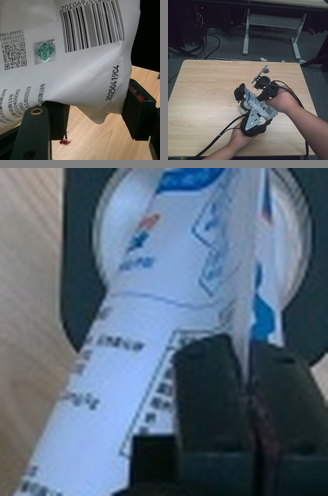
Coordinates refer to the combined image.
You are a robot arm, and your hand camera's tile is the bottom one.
Question: Depth check: which is nearer the camera, the black square holder seen at (94, 226) or point (58, 358)?
(A) the black square holder seen at (94, 226) (B) point (58, 358)
Answer: (A) the black square holder seen at (94, 226)

Question: Depth check: which is nearer the camera, point (34, 381) or point (283, 368)?
(A) point (283, 368) (B) point (34, 381)
Answer: (A) point (283, 368)

Question: Depth check: which is nearer the camera, point (319, 292) or point (21, 424)?
(A) point (319, 292) (B) point (21, 424)
Answer: (A) point (319, 292)

Question: Depth check: which is nearer the camera, point (114, 219) or point (306, 398)?
(A) point (306, 398) (B) point (114, 219)
Answer: (A) point (306, 398)

Question: Give an estimate of the distance between point (283, 368) and the black square holder seen at (94, 226).
(A) 9.8 cm (B) 1.2 cm (C) 4.8 cm (D) 2.4 cm
Answer: (A) 9.8 cm

Question: Could you tell me how far apart point (34, 381) and point (58, 358) really are?
Answer: 1.2 cm

Question: What's the spatial distance between point (306, 398) and point (319, 292)?
(A) 2.3 cm (B) 4.8 cm (C) 10.1 cm
Answer: (C) 10.1 cm

